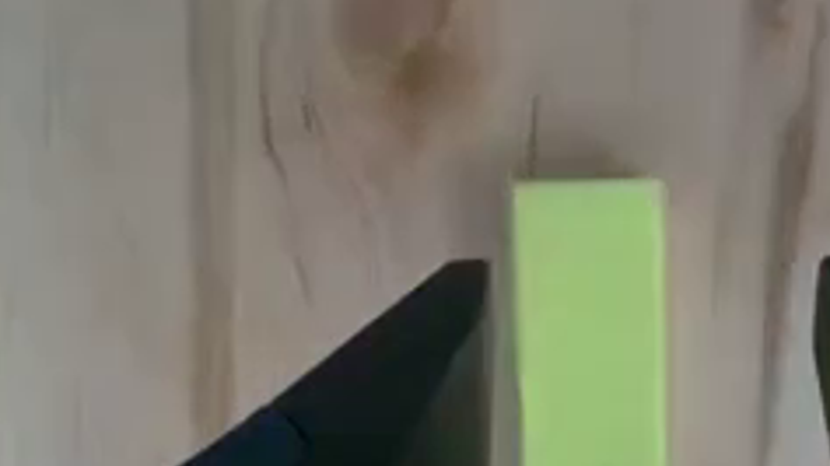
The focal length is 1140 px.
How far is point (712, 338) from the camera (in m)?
0.152
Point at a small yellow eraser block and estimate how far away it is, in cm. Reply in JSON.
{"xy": [583, 218], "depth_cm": 14.8}
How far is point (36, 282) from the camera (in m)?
0.161
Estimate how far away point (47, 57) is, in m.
0.155
